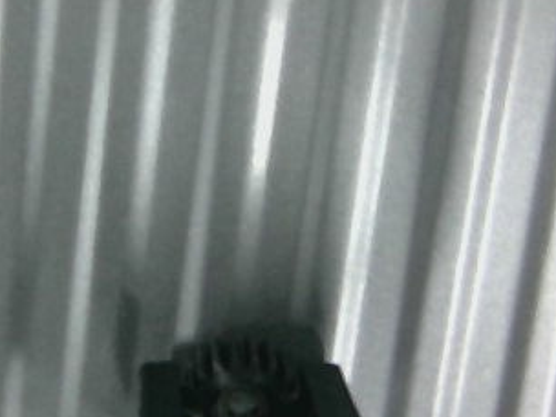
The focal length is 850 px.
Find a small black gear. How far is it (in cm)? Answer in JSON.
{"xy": [240, 384], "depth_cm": 14.5}
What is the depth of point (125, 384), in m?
0.162
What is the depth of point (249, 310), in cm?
16.0
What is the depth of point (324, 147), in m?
0.155
